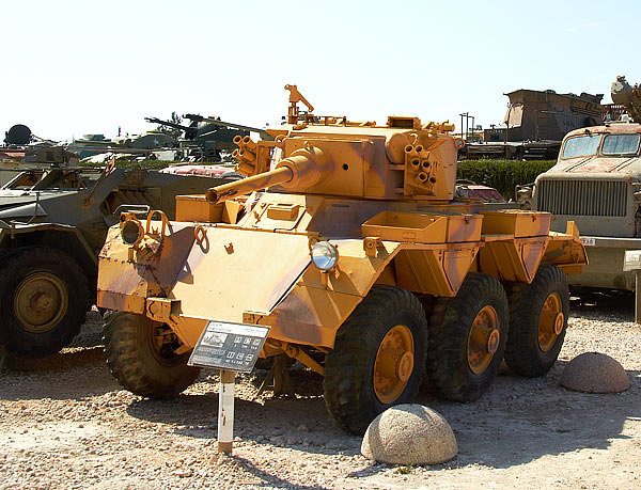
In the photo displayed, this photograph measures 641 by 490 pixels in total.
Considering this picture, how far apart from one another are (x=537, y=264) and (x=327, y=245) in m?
2.91

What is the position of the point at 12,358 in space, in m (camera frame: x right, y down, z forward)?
(-3.00, 1.10, 9.05)

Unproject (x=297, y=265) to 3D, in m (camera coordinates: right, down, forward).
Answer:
(-0.16, 0.14, 6.55)

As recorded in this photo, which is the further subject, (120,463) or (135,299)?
(135,299)

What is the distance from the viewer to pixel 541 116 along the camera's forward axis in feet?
97.1

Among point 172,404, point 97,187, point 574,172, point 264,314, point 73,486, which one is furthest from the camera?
point 574,172

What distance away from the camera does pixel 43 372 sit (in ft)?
29.6

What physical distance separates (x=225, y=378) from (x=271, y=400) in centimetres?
187

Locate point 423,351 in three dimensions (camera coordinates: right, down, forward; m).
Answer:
(0.77, 0.80, 6.93)

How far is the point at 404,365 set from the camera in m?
6.67

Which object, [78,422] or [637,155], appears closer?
[78,422]

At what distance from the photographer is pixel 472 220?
7246 millimetres

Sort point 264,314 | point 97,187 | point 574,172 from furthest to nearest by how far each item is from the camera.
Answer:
point 574,172 → point 97,187 → point 264,314

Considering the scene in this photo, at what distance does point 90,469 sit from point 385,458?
181cm

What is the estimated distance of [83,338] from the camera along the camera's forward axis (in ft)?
34.7

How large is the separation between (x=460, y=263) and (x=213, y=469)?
8.61ft

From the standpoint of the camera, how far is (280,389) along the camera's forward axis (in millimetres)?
7582

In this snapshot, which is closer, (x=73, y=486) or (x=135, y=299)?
(x=73, y=486)

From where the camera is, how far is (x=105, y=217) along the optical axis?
10.5 meters

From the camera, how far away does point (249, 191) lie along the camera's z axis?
688 cm

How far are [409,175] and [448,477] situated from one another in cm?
291

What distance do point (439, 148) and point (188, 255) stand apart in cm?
237

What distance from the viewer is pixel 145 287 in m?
6.94
